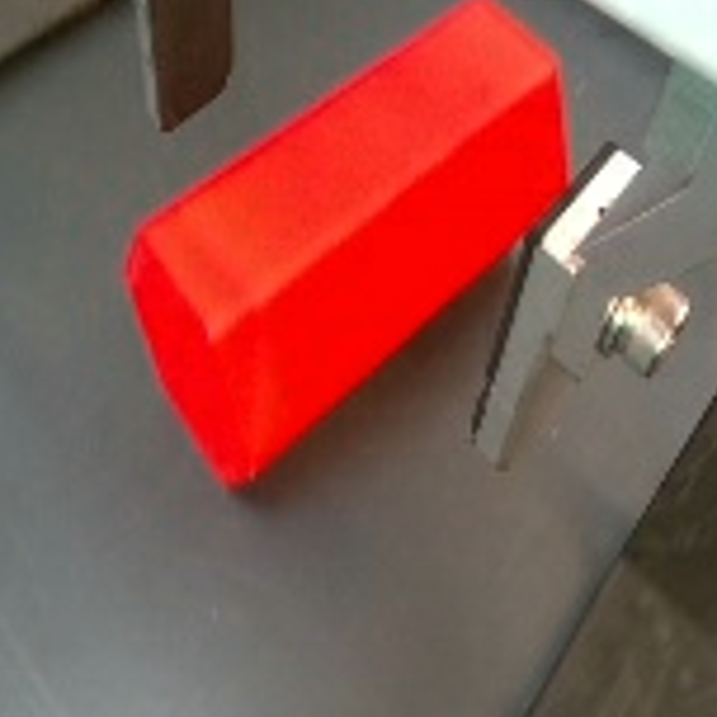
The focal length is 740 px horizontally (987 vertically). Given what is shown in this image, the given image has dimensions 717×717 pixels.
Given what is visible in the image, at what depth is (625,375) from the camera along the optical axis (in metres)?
0.198

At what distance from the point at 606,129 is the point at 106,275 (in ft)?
0.515

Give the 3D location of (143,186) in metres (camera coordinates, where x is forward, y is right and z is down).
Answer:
(0.213, -0.063, -0.038)

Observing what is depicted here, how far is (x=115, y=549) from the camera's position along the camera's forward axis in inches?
6.40

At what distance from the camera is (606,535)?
17.7 centimetres

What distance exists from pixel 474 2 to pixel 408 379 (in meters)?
0.073

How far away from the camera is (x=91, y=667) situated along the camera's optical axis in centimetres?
15.0

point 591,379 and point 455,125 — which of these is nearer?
point 455,125

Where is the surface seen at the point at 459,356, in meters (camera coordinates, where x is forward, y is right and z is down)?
(0.196, 0.026, 0.000)

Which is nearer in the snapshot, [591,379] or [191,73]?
[191,73]

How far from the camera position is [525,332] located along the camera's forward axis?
4.77 inches

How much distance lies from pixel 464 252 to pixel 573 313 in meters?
0.062

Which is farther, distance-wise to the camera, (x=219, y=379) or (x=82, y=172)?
(x=82, y=172)

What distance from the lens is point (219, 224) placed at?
0.489 ft

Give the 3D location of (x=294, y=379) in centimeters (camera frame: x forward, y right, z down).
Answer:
(15.1, -1.3, 0.3)

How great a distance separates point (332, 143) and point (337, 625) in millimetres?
79

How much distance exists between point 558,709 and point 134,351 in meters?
0.118

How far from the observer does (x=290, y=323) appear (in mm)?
147

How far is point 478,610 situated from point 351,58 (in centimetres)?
14.5

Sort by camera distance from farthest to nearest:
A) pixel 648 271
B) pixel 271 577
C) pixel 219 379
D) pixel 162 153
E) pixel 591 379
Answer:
pixel 162 153 > pixel 591 379 > pixel 271 577 > pixel 219 379 > pixel 648 271

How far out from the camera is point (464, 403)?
190 mm

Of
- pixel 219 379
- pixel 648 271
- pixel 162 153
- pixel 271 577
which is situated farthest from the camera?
pixel 162 153

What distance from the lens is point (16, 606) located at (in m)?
0.154
